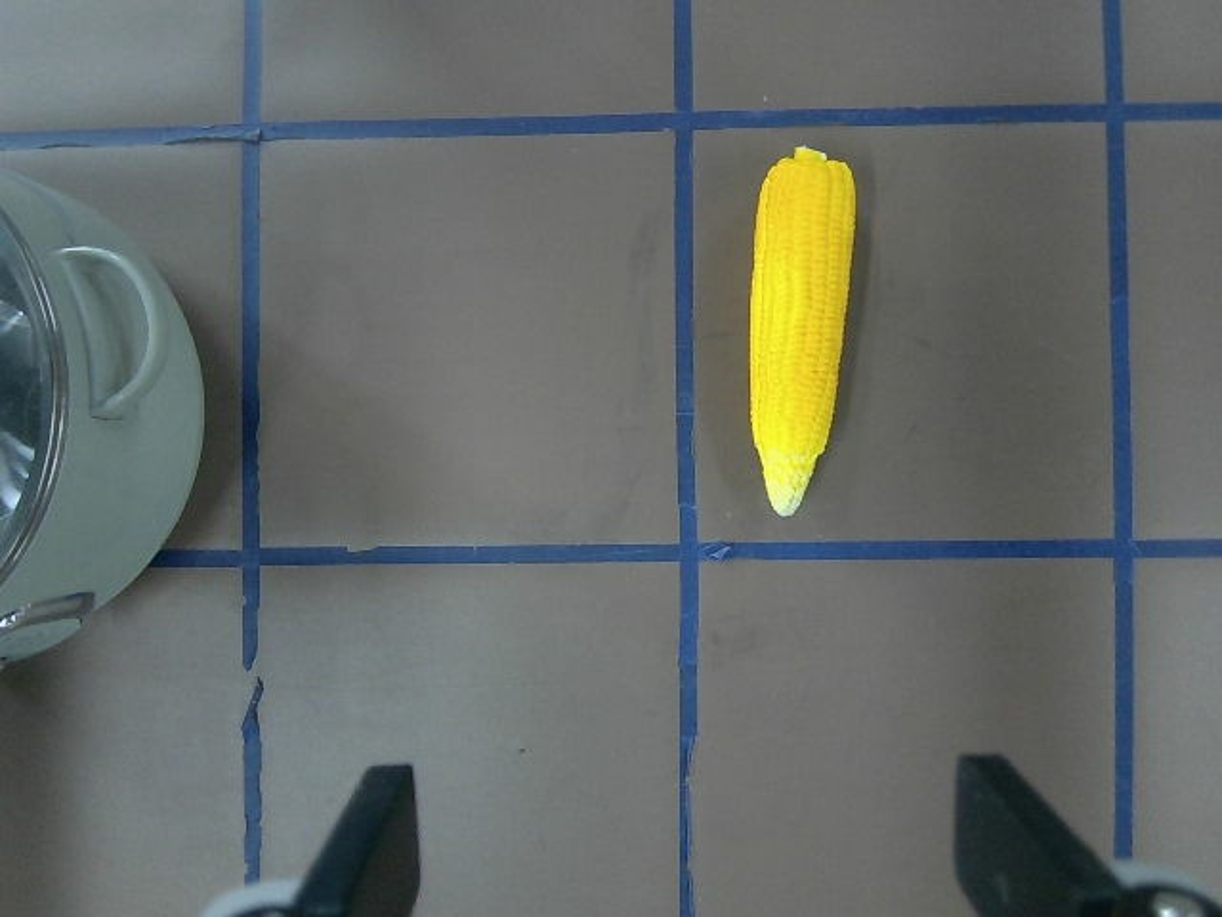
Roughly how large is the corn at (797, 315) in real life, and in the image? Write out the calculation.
Real span ≈ 18.6 cm
Edge pixels: (782, 515), (811, 149)
Span in pixels = √((811 − 782)² + (515 − 149)²) = 367 px
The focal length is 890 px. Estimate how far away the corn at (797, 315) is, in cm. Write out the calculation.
Depth = focal length × real span / span in pixels = 890 × 18.6 / 367 = 45.1 cm
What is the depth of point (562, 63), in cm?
48.6
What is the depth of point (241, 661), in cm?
49.3
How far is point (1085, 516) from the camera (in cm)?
47.8
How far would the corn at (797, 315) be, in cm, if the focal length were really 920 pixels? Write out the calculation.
Depth = focal length × real span / span in pixels = 920 × 18.6 / 367 = 46.6 cm
